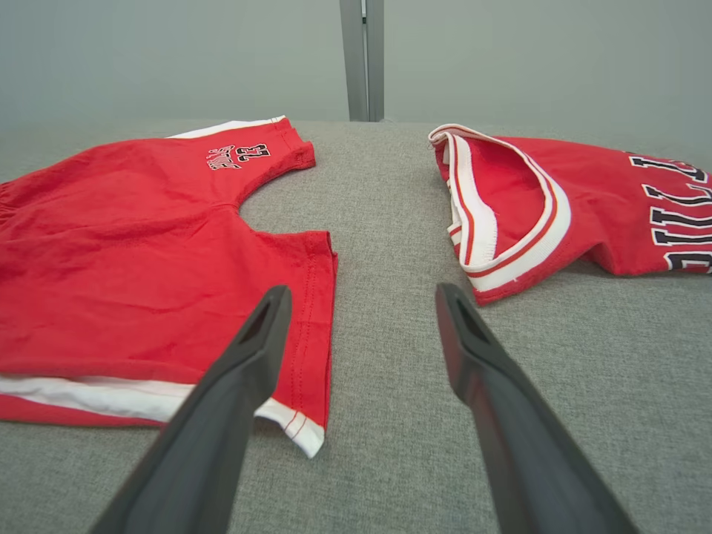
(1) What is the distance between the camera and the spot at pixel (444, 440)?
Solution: In camera coordinates, the spot at pixel (444, 440) has a depth of 0.167 m.
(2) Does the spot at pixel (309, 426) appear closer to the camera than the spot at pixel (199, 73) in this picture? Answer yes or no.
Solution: yes
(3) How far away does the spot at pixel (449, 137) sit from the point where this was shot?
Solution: The camera depth at the spot at pixel (449, 137) is 0.256 m.
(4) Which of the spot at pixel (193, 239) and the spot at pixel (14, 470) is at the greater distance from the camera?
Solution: Depth comparison of the spot at pixel (193, 239) and the spot at pixel (14, 470): the farther is the spot at pixel (193, 239).
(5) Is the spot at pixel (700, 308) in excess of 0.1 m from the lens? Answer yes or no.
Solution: yes
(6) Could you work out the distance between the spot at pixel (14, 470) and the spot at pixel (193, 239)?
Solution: The spot at pixel (193, 239) lies at a distance from the spot at pixel (14, 470) of about 0.157 m.
